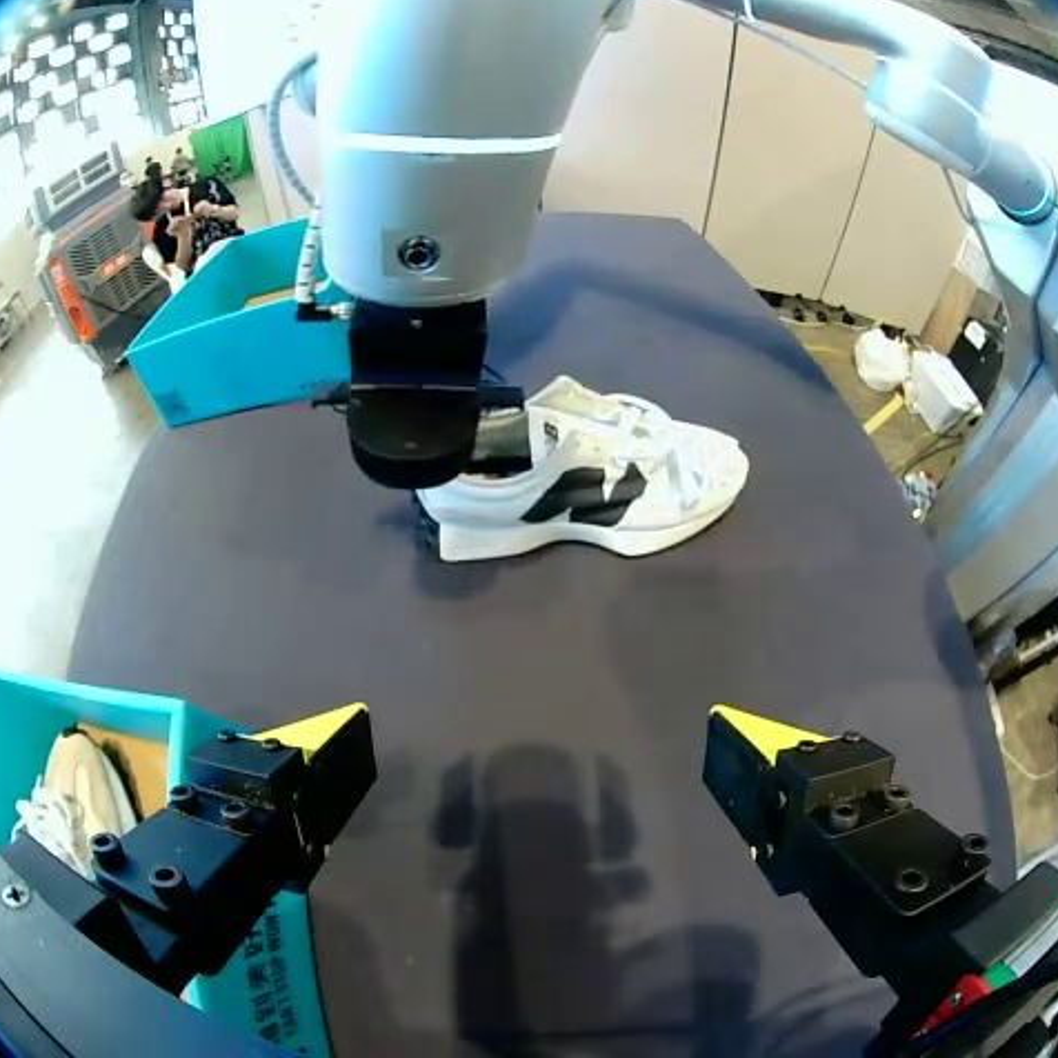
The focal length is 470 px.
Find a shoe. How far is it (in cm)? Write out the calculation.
Pixel: (623, 478)
Endpoints: (579, 382), (583, 540)
Apparent size = sqrt((583 - 579)**2 + (540 - 382)**2) = 158 px
True size ~ 12.5 cm
Distance from the camera = focal length * true size / apparent size = 470 * 12.5 / 158 = 37.2 cm
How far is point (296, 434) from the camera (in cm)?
47.6
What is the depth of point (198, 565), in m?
0.378
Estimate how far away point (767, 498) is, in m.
0.433
